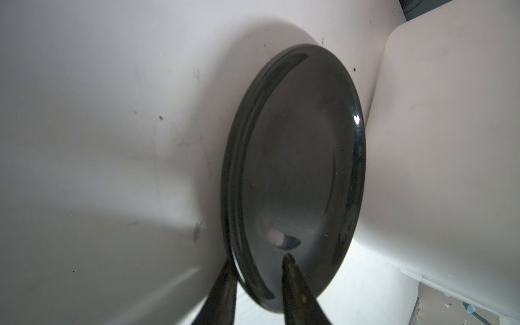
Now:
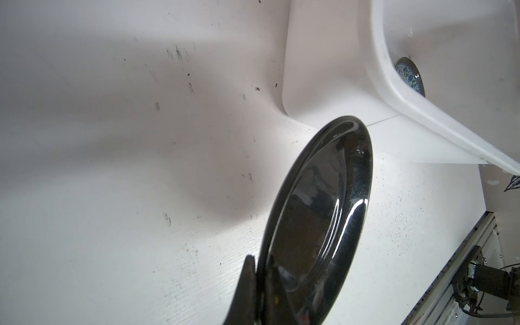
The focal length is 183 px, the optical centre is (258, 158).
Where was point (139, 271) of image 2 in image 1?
out of view
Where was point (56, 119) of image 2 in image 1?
out of view
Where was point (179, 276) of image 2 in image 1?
out of view
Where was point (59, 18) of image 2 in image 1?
out of view
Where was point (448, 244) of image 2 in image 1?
out of view
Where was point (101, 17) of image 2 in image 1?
out of view
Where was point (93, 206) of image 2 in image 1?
out of view
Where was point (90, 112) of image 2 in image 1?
out of view
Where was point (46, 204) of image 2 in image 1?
out of view
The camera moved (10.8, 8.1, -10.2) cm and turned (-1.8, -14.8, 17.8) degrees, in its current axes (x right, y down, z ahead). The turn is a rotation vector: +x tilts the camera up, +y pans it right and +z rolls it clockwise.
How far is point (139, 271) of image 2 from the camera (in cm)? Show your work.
Same point in image 1: out of view, so can't triangulate
Estimated depth ≈ 16.9 cm
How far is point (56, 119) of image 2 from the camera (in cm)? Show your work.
Same point in image 1: out of view, so can't triangulate
Estimated depth ≈ 15.1 cm
